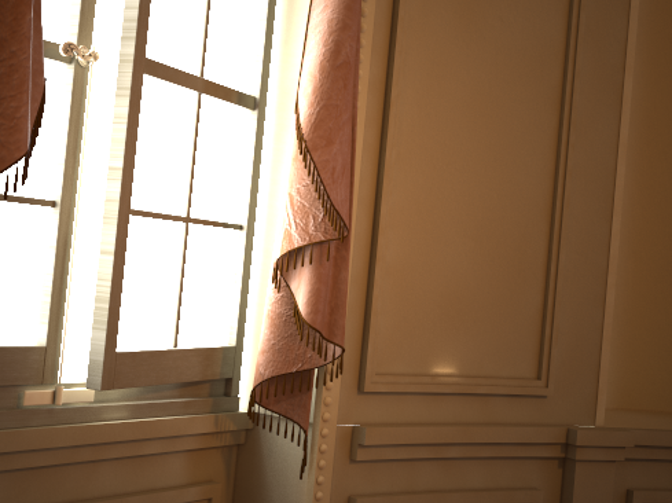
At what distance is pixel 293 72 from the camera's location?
10.4 ft

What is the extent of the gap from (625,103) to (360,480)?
139 cm

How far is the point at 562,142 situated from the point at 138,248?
1.40 meters

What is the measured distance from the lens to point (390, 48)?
311 centimetres

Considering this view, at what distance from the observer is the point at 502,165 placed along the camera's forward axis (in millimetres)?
3408

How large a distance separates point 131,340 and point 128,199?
0.32 meters

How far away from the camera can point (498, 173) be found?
3.40m

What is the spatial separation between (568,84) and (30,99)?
6.38 ft

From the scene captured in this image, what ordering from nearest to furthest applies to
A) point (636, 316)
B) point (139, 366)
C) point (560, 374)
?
1. point (139, 366)
2. point (560, 374)
3. point (636, 316)

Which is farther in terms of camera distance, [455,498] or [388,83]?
[455,498]

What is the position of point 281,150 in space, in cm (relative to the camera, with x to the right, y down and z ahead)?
(-14, -26, 316)

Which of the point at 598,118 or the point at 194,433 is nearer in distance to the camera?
the point at 194,433

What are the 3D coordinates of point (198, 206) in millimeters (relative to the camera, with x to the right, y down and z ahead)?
(-330, -107, 2905)

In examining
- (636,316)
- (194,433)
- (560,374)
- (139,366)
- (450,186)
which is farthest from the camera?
(636,316)

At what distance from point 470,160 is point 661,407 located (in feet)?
4.71

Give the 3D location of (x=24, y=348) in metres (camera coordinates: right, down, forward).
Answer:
(-0.65, 0.20, 2.50)

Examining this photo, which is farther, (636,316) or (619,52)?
(636,316)

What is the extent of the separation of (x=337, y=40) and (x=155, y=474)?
1.12 metres

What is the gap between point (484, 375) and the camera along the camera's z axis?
3.40 meters

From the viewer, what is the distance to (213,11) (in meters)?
2.89

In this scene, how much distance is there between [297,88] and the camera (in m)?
2.93

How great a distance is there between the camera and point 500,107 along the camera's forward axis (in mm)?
3396

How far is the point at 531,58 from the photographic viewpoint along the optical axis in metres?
3.45
